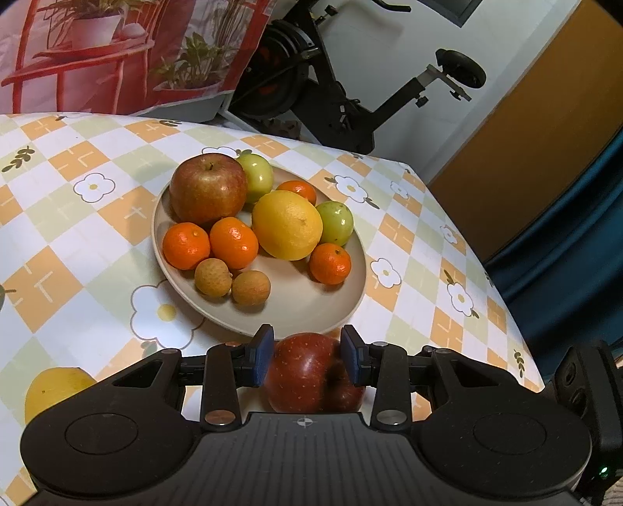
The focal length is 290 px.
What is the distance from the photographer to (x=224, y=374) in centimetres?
8.3

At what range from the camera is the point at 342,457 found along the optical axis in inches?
1.96

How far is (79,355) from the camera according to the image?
0.142 metres

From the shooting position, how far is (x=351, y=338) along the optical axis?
13.2cm

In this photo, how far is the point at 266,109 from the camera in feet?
3.934

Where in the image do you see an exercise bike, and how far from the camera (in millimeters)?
(343, 101), 924 millimeters

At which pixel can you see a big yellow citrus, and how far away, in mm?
[287,225], 221 mm

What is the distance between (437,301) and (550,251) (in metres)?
0.616

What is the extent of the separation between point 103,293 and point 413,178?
570 millimetres

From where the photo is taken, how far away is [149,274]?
20.1 centimetres

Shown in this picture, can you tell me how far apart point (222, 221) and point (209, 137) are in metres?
0.189

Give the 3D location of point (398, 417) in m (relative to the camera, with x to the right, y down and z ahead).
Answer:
(0.023, 0.038, 0.062)

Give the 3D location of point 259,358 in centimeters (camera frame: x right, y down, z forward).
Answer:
(-1.8, 3.7, 10.8)

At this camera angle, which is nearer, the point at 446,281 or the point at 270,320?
the point at 270,320

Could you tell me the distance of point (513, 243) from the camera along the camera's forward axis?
0.744 metres

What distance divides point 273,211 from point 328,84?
3.459ft

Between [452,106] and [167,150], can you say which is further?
[452,106]

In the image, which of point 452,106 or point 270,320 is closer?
point 270,320

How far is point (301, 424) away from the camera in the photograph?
0.202 feet

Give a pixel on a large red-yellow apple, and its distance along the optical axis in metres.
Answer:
(208,189), 0.203 metres
